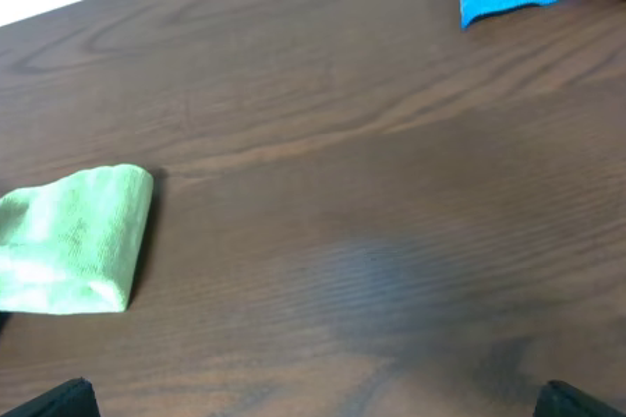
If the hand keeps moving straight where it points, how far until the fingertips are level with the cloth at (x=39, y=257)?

Something like 8.3 inches.

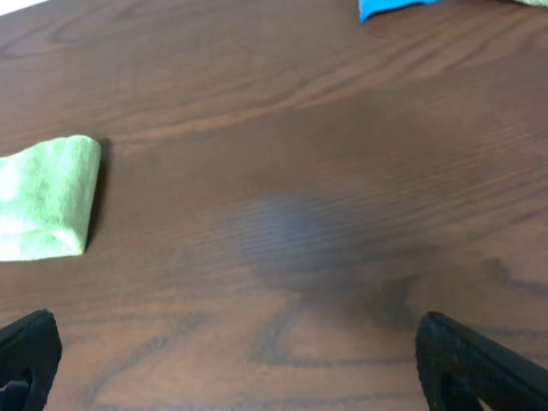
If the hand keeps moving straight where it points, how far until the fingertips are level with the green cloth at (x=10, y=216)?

Something like 8.1 inches.

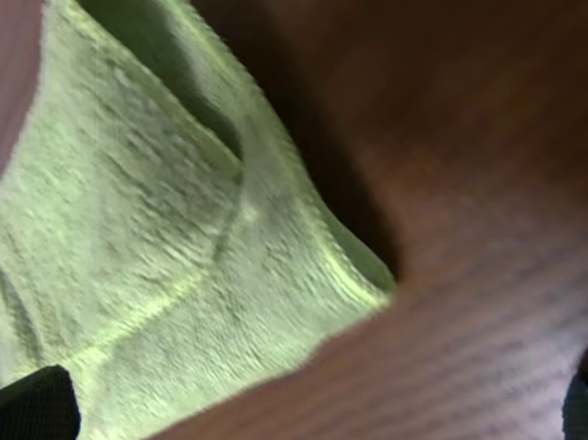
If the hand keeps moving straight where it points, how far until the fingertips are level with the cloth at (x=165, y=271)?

Something like 1.8 inches.

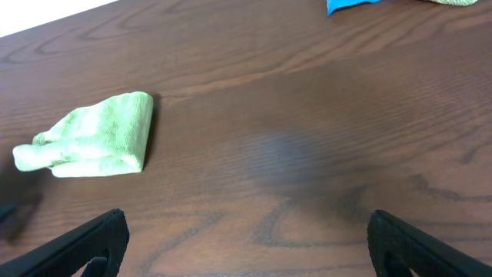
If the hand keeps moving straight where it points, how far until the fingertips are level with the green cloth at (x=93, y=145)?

Something like 8.1 inches.

